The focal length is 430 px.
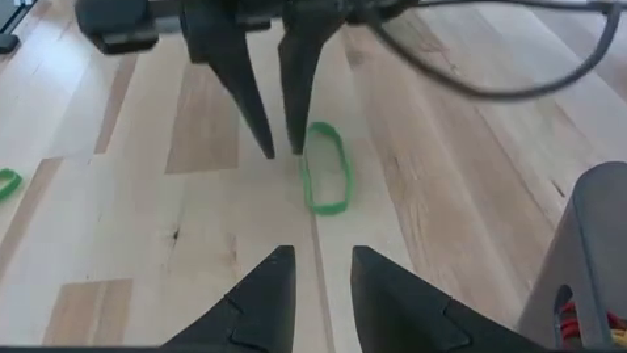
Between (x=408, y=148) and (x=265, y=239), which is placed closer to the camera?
(x=265, y=239)

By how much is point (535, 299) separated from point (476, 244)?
4.8cm

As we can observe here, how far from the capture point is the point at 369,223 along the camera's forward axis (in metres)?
0.238

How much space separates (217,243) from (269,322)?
6.72 inches

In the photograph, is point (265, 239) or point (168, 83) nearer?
point (265, 239)

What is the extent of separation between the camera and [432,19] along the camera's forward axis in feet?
1.303

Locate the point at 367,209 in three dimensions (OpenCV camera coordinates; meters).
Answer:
(0.031, 0.019, 0.246)

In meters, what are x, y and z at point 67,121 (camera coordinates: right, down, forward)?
(-0.182, -0.041, 0.305)

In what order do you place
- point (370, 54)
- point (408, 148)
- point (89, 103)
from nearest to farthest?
1. point (408, 148)
2. point (89, 103)
3. point (370, 54)

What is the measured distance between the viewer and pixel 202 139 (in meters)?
0.288

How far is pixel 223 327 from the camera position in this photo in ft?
0.206

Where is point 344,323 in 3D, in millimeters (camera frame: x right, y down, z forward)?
(14, 69, 200)

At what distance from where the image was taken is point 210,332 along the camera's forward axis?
6.1 cm

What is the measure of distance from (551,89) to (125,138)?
30.5 cm

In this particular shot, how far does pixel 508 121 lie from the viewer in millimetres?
296

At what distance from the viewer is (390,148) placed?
0.279 meters

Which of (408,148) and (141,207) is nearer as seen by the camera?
(141,207)

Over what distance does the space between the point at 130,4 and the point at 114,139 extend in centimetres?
11.3

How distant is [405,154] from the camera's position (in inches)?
10.85

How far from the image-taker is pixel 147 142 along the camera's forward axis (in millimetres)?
287

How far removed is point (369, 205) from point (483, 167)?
0.077 meters

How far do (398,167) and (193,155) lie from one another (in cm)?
13.1

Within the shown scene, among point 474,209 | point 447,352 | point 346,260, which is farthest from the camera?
point 474,209
